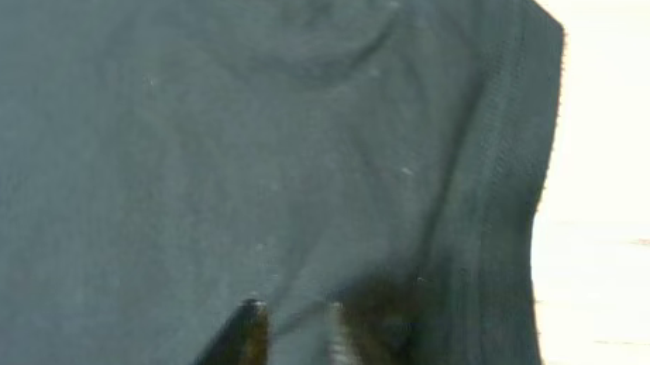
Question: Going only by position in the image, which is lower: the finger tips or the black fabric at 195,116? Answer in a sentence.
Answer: The finger tips are lower in the image.

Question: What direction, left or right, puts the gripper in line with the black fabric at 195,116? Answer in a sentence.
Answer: In the photo, the black fabric at 195,116 is found to the left of the gripper.

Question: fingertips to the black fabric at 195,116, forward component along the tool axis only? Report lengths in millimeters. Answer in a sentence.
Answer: The black fabric at 195,116 lies ahead of the gripper tips, along the gripper axis, by 146 millimeters.

